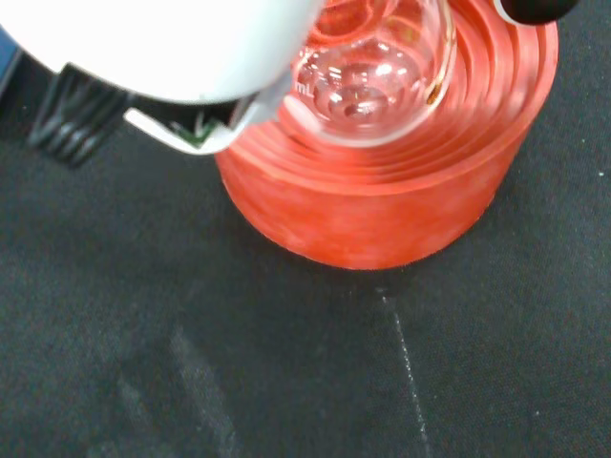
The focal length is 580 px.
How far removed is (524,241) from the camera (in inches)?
6.74

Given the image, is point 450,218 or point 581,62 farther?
point 581,62

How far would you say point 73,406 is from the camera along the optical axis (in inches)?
6.30

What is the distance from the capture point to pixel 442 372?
6.21 inches

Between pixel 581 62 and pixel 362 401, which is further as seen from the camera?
pixel 581 62

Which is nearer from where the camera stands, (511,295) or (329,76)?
(329,76)

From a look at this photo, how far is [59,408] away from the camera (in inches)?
6.30

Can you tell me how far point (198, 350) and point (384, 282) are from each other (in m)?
0.056

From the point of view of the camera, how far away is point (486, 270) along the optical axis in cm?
16.8

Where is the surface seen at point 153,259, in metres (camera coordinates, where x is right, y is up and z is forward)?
(-0.046, -0.009, 0.176)

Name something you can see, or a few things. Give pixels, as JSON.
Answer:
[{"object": "red ribbed ring stand", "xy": [382, 209]}, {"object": "clear round-bottom flask", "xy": [368, 76]}]

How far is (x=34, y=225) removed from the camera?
183mm

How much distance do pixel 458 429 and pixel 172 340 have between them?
3.19 inches

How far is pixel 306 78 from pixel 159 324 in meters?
0.081

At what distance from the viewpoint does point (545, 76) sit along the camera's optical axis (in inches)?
5.15

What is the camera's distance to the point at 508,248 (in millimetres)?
171

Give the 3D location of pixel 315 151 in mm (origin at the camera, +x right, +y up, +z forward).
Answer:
(2, 20, 146)

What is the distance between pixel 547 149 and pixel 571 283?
44mm
